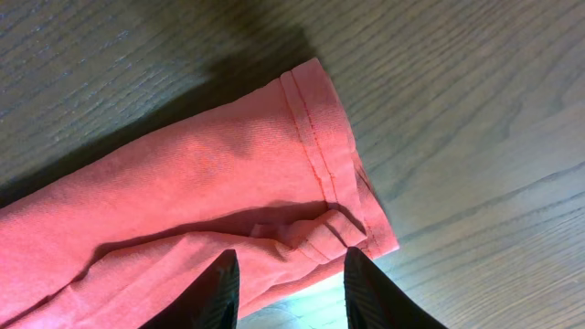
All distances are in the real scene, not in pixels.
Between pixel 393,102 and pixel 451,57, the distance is four centimetres.
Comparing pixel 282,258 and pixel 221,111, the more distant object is pixel 282,258.
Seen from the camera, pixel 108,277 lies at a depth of sixteen centimetres.
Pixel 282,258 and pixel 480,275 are seventeen centimetres apart.
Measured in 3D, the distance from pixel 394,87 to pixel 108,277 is nineteen centimetres.
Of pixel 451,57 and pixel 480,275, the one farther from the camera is pixel 480,275.
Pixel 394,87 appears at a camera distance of fifteen centimetres.
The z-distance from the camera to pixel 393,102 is sixteen centimetres.
